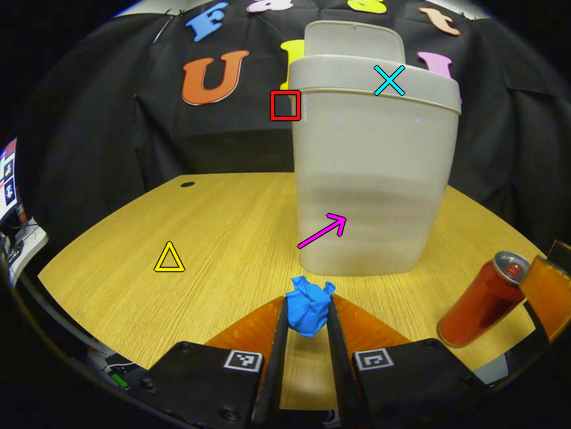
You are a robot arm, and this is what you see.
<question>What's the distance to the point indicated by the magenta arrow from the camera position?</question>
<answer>21.2cm.</answer>
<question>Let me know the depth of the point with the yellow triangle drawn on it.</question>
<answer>30.4cm.</answer>
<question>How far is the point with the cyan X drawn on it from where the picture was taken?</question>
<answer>13.3cm.</answer>
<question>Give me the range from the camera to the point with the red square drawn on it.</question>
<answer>67.1cm.</answer>
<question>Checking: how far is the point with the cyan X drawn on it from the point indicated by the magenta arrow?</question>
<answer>16.9cm.</answer>
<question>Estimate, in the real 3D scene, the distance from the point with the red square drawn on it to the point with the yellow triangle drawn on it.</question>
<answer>67.4cm.</answer>
